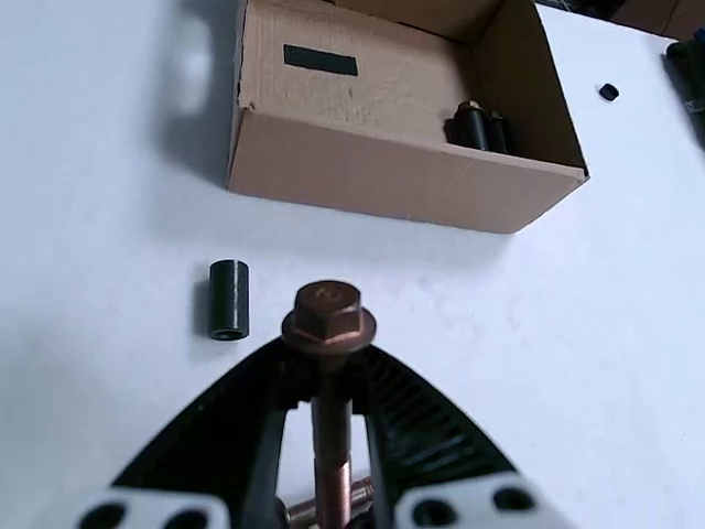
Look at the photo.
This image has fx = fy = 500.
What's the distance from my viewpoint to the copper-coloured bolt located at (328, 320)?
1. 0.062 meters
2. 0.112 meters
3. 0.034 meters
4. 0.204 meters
2
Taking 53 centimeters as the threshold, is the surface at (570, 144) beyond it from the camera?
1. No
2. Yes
1
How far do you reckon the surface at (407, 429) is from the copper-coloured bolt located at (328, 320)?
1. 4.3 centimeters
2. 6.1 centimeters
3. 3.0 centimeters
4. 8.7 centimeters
3
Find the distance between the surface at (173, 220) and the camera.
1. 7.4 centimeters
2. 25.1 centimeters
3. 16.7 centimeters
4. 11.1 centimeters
2
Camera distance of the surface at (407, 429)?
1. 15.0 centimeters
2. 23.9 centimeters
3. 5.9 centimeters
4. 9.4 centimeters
4
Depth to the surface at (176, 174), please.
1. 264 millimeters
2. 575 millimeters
1
